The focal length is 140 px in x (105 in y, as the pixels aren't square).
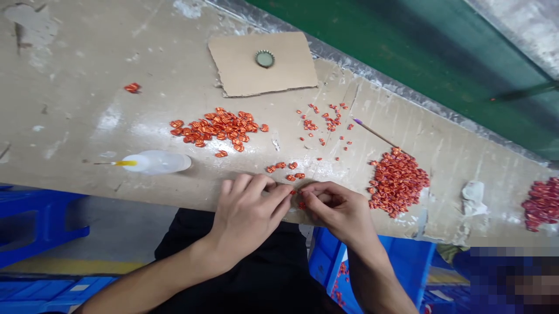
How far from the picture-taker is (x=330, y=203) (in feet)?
0.780

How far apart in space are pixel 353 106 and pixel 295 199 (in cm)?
26.7

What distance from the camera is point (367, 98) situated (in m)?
0.280

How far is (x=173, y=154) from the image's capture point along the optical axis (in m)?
0.182

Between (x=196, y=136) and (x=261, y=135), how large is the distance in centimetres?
9.9

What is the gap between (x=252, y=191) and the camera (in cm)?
18.4

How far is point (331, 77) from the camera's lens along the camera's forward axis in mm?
258

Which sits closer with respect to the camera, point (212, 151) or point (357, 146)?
point (212, 151)

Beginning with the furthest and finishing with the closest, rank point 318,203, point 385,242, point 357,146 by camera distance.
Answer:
1. point 385,242
2. point 357,146
3. point 318,203

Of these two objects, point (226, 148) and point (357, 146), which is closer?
point (226, 148)

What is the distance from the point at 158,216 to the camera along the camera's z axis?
0.931 metres

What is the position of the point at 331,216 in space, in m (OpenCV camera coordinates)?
(0.079, 0.105, 0.192)

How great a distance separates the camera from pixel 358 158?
0.282 m

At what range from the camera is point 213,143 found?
0.705 ft

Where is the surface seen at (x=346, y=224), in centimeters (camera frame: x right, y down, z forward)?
(9.5, 11.6, 18.4)

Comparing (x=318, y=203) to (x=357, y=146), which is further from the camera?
(x=357, y=146)

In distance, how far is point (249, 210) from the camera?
0.164 m

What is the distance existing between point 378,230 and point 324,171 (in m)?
0.231

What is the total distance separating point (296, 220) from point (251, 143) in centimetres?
19.9

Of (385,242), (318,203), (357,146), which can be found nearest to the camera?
(318,203)

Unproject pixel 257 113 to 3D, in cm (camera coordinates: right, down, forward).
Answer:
(-3.1, -10.4, 22.9)

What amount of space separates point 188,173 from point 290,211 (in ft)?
0.622

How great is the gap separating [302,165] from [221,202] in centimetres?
15.1
